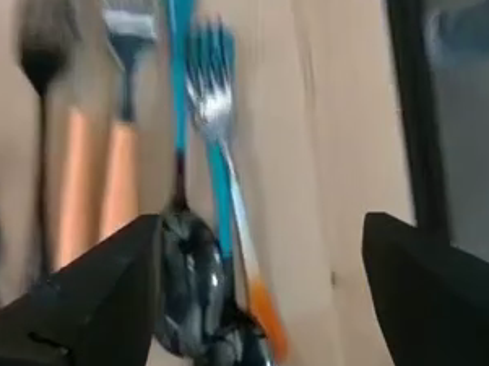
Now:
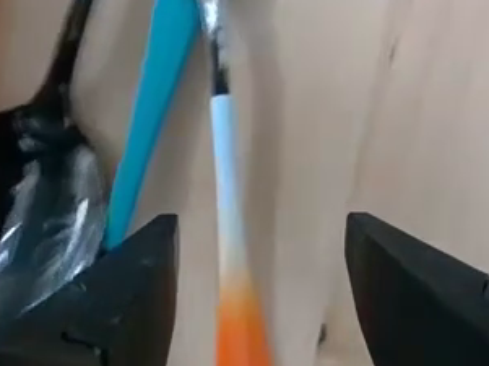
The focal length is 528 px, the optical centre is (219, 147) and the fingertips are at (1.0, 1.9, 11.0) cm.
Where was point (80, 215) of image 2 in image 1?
[210, 262]
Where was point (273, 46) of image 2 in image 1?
[254, 151]
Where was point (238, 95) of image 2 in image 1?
[242, 181]
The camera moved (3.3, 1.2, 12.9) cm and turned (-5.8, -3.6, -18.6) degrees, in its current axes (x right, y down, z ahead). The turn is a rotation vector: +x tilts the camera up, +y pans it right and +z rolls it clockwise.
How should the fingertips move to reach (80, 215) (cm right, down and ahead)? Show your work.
In image 1: (210, 262)
Lens distortion: small
Without the rotation = (210, 262) rotated by (5.8, 3.6, 18.6) degrees = (215, 204)
Parallax in x = 215 - 80 = 135 px
Pixels from centre = 215 - 219 = -4 px
Depth = (focal length · move right - pixels from centre · move ahead) / parallax = (528 · 3.3 - (-4) · 12.9) / 135 = (1742.4 - (-51.6)) / 135 = 1794 / 135 = 13.3 cm
Right of the camera = (x - centre x) · depth / focal length = (80 - 219) · 13.3 / 528 = -3.5 cm
Down from the camera = (y - centre y) · depth / focal length = (215 - 147) · 13.3 / 528 = 1.7 cm
From the fingertips = (right, down, depth) - fingertips = (-3.5, 1.7, 13.3) - (1.0, 1.9, 11.0) = (-4.5, -0.2, 2.3) cm
Is that point where the fingertips would close? no
